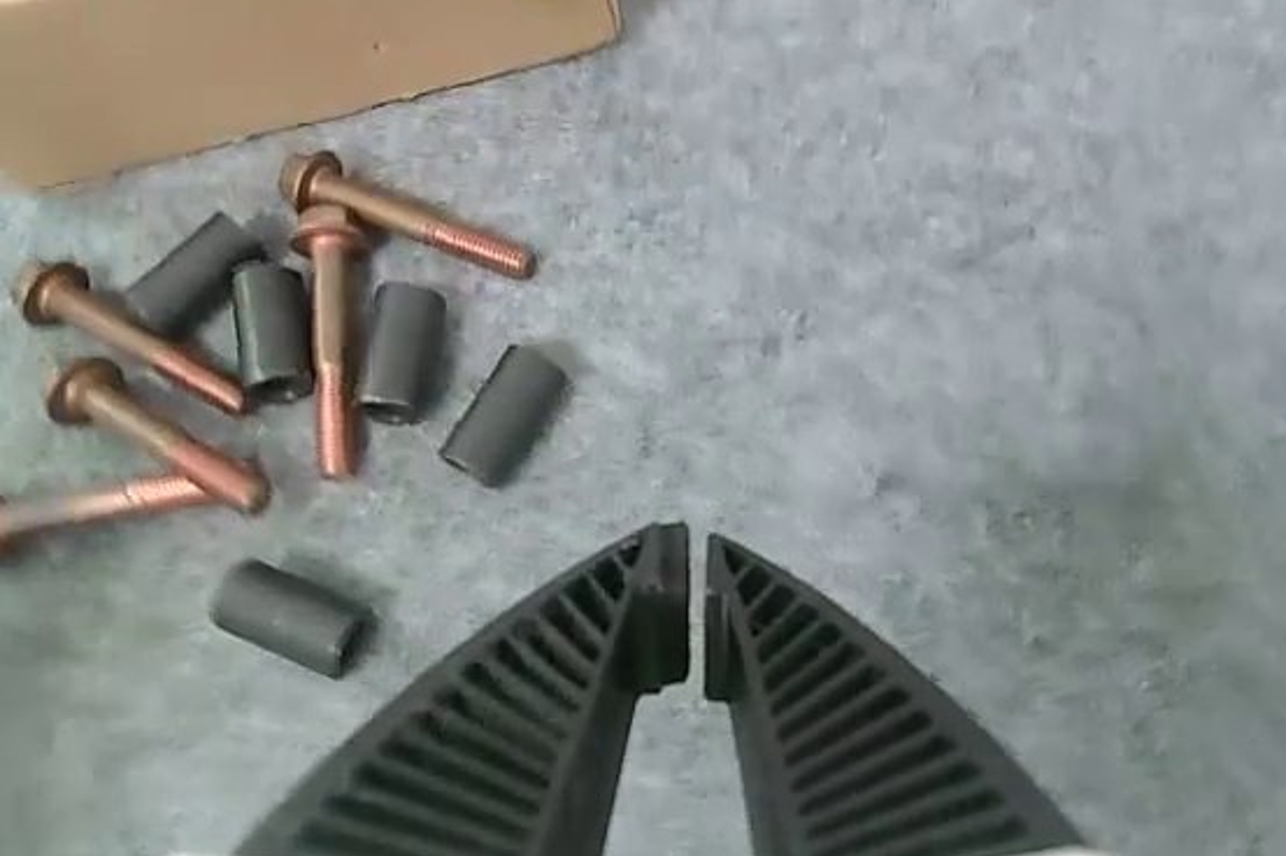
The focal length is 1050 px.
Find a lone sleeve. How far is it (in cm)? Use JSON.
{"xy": [296, 617], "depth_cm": 24.4}
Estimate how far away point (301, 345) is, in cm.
27.6
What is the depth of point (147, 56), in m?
0.279
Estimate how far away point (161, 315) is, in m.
0.281
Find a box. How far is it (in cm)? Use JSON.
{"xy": [305, 15], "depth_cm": 27.9}
